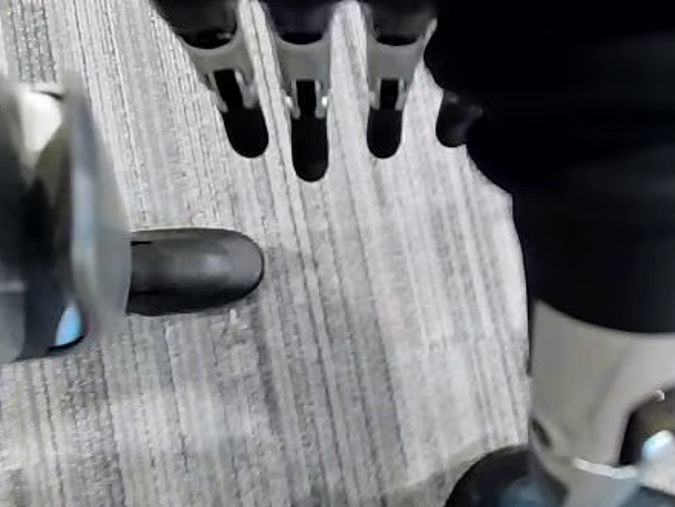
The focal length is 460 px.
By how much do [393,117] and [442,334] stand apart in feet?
0.984

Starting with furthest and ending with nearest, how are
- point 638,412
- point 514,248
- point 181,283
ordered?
point 514,248, point 181,283, point 638,412

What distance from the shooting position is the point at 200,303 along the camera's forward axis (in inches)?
14.22

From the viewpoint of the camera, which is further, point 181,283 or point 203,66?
point 181,283

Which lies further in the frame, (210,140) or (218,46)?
(210,140)

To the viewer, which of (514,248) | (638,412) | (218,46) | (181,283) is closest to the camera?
(638,412)

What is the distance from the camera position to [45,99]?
0.358 ft

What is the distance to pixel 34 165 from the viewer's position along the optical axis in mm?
104

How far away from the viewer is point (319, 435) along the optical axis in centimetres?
39.4

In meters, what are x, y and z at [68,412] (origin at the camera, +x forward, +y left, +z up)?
(0.359, 0.201, -0.119)

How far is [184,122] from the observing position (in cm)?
40.5

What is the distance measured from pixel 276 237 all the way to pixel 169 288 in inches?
4.09

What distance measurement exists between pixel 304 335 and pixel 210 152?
178mm

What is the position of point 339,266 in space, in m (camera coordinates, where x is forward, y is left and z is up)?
(0.419, -0.002, -0.011)

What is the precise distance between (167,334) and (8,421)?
12.1 centimetres

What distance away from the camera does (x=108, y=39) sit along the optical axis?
15.82 inches

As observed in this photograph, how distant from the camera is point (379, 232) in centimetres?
43.2

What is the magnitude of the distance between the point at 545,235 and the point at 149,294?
32.4cm

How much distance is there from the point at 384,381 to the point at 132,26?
379 millimetres

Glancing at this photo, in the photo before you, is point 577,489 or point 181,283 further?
point 181,283

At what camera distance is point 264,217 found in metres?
0.410

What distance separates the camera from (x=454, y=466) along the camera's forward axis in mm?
414

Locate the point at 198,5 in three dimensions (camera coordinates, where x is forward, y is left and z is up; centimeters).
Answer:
(8.8, 2.6, 4.7)
